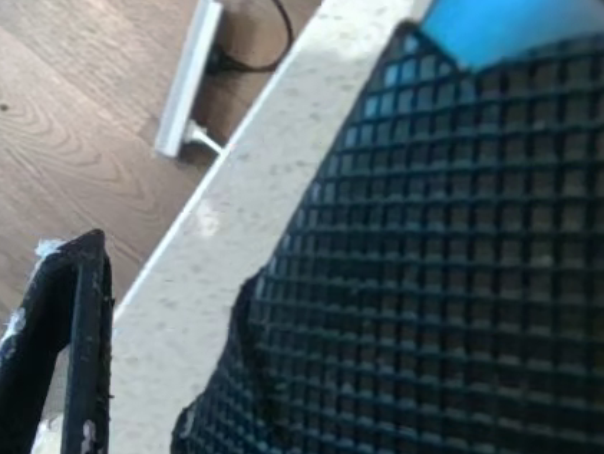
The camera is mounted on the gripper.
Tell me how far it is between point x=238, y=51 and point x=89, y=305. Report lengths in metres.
About 1.22 metres
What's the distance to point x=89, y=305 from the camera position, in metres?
About 0.12 metres
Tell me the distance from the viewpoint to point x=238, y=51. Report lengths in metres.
About 1.30 metres
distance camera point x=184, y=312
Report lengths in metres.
About 0.37 metres
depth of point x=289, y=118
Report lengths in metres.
About 0.36 metres
